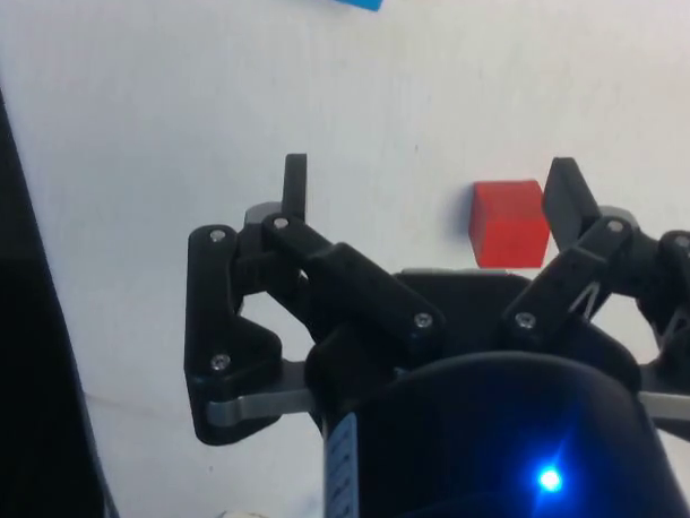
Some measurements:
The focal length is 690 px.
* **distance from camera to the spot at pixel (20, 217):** 53.4 centimetres
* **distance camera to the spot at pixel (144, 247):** 56.6 centimetres
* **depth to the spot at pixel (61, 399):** 66.5 centimetres
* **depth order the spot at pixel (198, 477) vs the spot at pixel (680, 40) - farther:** The spot at pixel (198, 477)
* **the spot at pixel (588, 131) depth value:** 51.0 centimetres
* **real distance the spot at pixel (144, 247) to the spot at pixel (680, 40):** 42.5 centimetres
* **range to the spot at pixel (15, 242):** 54.7 centimetres
